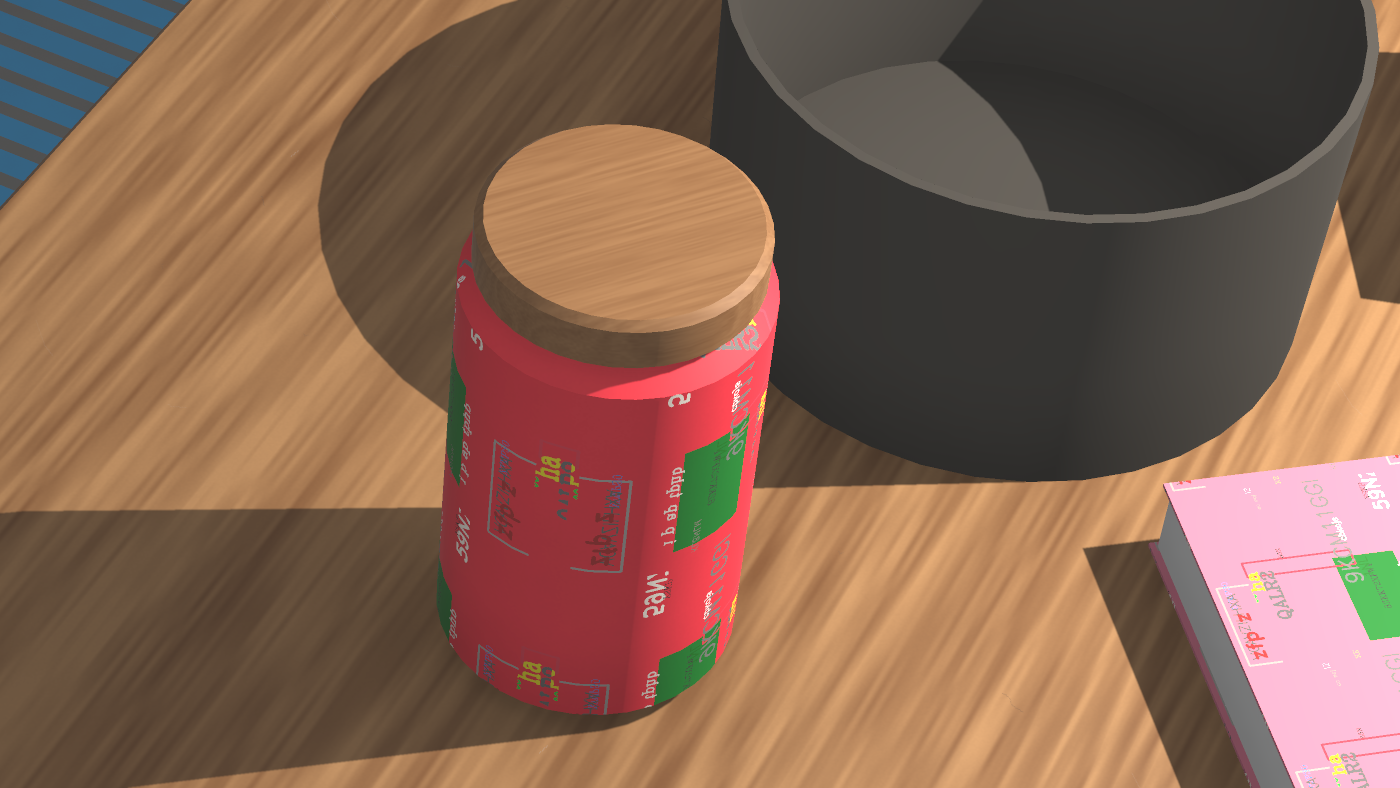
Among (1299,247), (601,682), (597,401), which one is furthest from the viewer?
(1299,247)

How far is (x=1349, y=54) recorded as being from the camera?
1068 millimetres

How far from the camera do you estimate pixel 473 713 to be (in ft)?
3.24

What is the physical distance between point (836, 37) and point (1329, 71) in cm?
14.3

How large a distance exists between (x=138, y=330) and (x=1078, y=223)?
0.25 meters

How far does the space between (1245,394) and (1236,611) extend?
9.1 cm

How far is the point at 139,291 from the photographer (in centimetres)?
107.9

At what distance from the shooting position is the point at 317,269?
109.1 cm

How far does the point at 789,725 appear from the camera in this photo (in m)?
0.99

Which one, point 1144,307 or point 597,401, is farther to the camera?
point 1144,307

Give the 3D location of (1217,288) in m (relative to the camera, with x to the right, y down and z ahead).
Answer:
(0.130, -0.027, 1.023)

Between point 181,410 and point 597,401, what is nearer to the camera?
point 597,401

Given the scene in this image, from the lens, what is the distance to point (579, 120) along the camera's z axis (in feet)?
3.75

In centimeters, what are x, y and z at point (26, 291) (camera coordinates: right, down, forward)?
(-17.8, -2.7, 107.5)

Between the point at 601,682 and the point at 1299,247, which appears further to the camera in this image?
the point at 1299,247

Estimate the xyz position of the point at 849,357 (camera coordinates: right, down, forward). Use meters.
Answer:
(0.038, -0.009, 1.046)

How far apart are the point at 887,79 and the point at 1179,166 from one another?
8.7 cm

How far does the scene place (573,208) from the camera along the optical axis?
3.012 ft

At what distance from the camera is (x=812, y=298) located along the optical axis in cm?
104.2

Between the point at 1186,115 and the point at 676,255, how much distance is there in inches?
11.30

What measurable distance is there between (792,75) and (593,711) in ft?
0.77

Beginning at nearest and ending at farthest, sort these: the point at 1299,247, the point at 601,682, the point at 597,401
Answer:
the point at 597,401
the point at 601,682
the point at 1299,247

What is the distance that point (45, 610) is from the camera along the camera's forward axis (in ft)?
3.28
